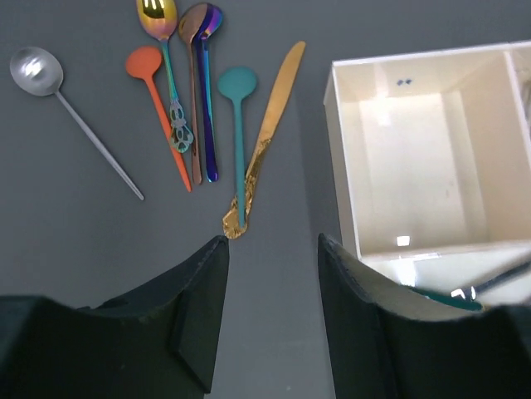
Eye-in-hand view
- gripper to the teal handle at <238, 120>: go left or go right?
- left
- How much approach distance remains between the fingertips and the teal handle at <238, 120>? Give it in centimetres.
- 19.9 centimetres
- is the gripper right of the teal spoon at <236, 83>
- yes
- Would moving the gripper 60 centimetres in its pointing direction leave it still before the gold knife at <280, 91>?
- no
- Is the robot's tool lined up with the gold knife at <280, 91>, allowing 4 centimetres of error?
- no
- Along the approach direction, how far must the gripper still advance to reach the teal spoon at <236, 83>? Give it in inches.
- 9.2 inches
